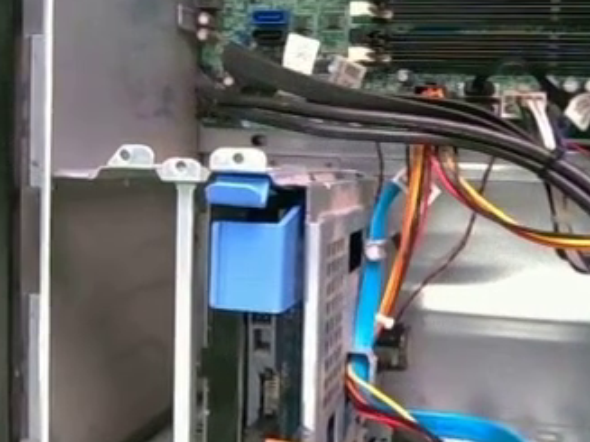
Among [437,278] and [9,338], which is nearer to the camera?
[9,338]

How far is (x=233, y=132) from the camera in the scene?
0.375 m

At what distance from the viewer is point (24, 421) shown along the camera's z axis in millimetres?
228

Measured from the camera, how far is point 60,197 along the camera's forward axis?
0.887ft

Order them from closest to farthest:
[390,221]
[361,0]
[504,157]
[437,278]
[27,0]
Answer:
[27,0], [504,157], [390,221], [361,0], [437,278]

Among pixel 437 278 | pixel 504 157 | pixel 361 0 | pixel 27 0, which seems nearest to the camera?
pixel 27 0

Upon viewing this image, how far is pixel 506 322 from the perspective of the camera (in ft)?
1.146

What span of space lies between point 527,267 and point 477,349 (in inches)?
1.91

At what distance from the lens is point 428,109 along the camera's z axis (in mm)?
272

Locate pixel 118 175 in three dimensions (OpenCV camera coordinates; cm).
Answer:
(-5.6, -1.5, 23.6)

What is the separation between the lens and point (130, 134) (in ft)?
1.037

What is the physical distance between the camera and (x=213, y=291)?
0.710ft

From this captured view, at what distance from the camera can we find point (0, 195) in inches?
8.59

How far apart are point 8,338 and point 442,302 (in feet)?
0.686

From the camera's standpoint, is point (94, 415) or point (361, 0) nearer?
point (94, 415)

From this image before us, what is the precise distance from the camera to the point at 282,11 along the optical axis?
346 mm

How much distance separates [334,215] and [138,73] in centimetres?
12.5

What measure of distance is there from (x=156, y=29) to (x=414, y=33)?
0.388 feet

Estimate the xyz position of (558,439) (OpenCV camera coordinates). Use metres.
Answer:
(0.130, 0.108, 0.343)

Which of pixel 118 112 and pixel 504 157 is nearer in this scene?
pixel 504 157

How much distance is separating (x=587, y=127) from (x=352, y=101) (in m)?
0.117

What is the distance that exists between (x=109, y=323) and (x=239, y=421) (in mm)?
101

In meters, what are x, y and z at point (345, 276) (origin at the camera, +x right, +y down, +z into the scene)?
(0.019, 0.021, 0.266)
